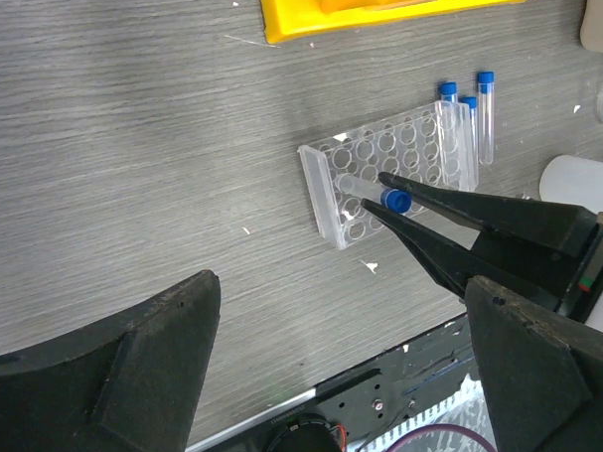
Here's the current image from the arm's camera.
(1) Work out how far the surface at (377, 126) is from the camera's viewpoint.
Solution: The distance from the camera to the surface at (377, 126) is 33.1 cm.
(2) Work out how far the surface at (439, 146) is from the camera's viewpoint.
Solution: The distance from the camera to the surface at (439, 146) is 35.0 cm.
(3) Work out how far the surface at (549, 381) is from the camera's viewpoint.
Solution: The distance from the camera to the surface at (549, 381) is 8.2 cm.
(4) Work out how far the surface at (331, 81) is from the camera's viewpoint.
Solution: The distance from the camera to the surface at (331, 81) is 30.9 cm.
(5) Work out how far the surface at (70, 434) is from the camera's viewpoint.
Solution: The distance from the camera to the surface at (70, 434) is 7.3 cm.
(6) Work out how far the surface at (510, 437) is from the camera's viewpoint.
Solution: The distance from the camera to the surface at (510, 437) is 10.3 cm.
